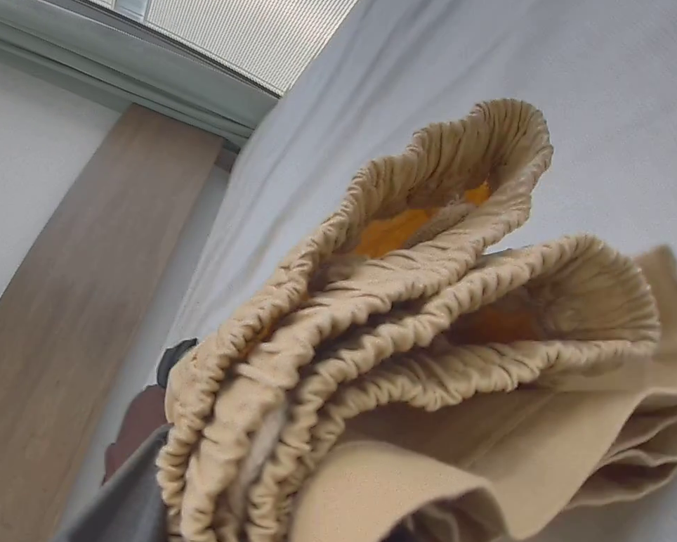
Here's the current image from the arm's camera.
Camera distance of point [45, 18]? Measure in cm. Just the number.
75.3
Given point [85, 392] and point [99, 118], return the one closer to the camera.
point [85, 392]
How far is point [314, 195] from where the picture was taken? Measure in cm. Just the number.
46.0
